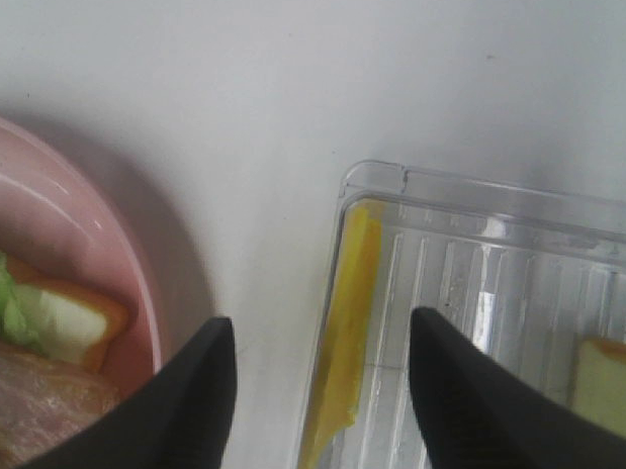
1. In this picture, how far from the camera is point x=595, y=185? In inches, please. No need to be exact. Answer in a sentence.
The estimated depth of point x=595, y=185 from the camera is 8in.
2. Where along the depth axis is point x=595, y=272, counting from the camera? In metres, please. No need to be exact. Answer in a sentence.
Point x=595, y=272 sits 0.21m from the camera.
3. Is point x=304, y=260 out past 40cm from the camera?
No.
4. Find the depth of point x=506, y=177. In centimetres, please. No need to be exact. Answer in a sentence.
Seen from the camera, point x=506, y=177 lies at a depth of 21cm.
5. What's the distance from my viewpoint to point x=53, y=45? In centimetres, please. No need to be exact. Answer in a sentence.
From the viewpoint of this photo, point x=53, y=45 is 21cm away.
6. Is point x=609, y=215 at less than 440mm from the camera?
Yes.
